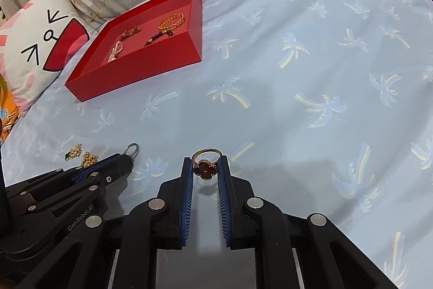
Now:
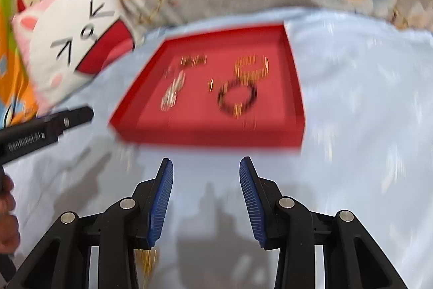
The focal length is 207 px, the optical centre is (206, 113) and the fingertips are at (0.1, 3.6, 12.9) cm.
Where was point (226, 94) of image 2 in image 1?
[151, 43]
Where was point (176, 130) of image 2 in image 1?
[110, 70]
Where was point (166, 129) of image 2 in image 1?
[102, 70]
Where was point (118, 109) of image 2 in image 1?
[72, 74]
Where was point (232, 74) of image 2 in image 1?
[156, 31]
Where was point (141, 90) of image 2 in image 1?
[90, 60]
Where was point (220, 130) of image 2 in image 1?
[142, 61]
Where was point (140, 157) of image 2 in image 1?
[90, 103]
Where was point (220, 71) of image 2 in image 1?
[148, 32]
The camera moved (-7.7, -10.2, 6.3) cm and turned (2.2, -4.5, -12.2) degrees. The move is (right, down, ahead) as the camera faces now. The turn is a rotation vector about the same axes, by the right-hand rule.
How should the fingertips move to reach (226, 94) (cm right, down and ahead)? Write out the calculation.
In image 1: (151, 43)
Lens distortion: too large to triangulate
Depth by eye: about 30.9 cm
Right of the camera = (x - centre x) * depth / focal length = (226 - 206) * 30.9 / 207 = 3.0 cm
Down from the camera = (y - centre y) * depth / focal length = (94 - 113) * 30.9 / 207 = -2.8 cm
From the fingertips = (right, down, depth) - fingertips = (3.0, -2.8, 30.9) - (0.1, 3.6, 12.9) = (2.9, -6.4, 18.0) cm
Between the fingers? no
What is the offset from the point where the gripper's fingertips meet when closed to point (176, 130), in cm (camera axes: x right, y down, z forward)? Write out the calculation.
In image 1: (110, 70)
Lens distortion: too large to triangulate
Depth by eye: about 22.7 cm
Right of the camera = (x - centre x) * depth / focal length = (176 - 206) * 22.7 / 207 = -3.3 cm
Down from the camera = (y - centre y) * depth / focal length = (130 - 113) * 22.7 / 207 = 1.9 cm
From the fingertips = (right, down, depth) - fingertips = (-3.3, 1.9, 22.7) - (0.1, 3.6, 12.9) = (-3.4, -1.7, 9.8) cm
Between the fingers? no
